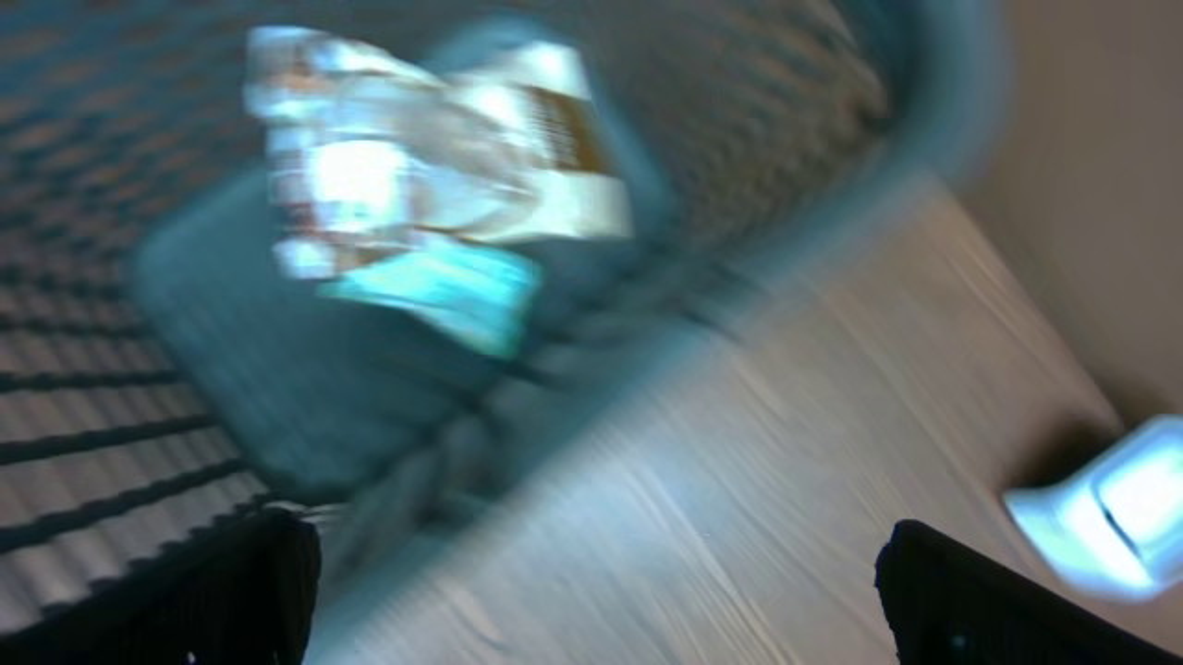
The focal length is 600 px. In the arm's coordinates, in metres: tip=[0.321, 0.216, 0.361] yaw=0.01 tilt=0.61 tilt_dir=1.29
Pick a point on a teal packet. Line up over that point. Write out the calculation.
Teal packet: pixel (463, 285)
Where the gripper would land: (528, 477)
Gap right in the image ≈ -0.027 m
Gap up in the image ≈ 0.104 m
Image right, in the arm's axes = (cos(yaw), sin(yaw)) = (cos(0.01), sin(0.01)) = (1.000, 0.010)
Image up, in the arm's axes = (-sin(yaw), cos(yaw)) = (-0.010, 1.000)
Move = gap right × image right + gap up × image up = -0.027 × (1.000, 0.010) + 0.104 × (-0.010, 1.000) = (-0.028, 0.104) m
New position = tip + move = (0.321, 0.216) + (-0.028, 0.104) = (0.293, 0.320) m
Length of the move = √((-0.028)² + 0.104²) = 0.108 m
Lined up before moving (within 0.02 m)? 0.108 ≥ 0.02, so no
